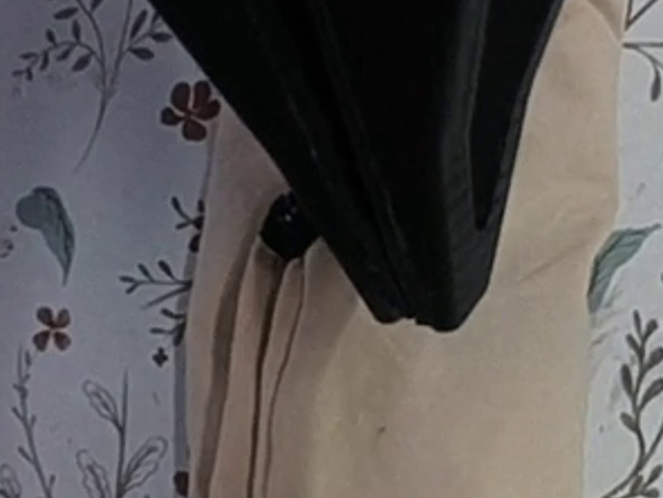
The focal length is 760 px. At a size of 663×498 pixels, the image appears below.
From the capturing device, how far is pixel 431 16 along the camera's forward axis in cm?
6.7

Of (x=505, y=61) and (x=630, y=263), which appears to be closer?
(x=505, y=61)

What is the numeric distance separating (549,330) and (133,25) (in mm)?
140

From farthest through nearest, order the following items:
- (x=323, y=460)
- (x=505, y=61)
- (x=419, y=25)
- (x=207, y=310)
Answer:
(x=207, y=310)
(x=323, y=460)
(x=505, y=61)
(x=419, y=25)

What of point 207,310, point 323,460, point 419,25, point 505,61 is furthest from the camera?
point 207,310

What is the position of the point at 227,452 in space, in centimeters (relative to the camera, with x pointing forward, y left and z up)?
(16.4, 2.3, -4.5)

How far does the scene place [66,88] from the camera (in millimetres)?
206

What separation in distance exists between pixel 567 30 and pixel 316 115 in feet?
0.366

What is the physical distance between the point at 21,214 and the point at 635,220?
160 mm

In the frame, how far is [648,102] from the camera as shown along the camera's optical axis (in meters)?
0.179

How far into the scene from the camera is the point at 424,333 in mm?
157

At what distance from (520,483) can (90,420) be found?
10.4 centimetres

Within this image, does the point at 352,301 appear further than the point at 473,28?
Yes

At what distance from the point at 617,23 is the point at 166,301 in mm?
135

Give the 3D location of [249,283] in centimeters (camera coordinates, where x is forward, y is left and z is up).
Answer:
(17.0, 1.8, -0.8)

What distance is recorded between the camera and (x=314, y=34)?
81 mm

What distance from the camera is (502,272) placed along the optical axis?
160 millimetres

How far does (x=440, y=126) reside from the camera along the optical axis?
0.254 ft

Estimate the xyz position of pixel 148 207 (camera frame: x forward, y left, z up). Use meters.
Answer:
(0.193, 0.047, 0.010)

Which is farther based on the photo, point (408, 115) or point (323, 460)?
point (323, 460)

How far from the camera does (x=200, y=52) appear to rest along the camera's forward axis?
3.31 inches

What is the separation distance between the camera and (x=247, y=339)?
0.167 meters
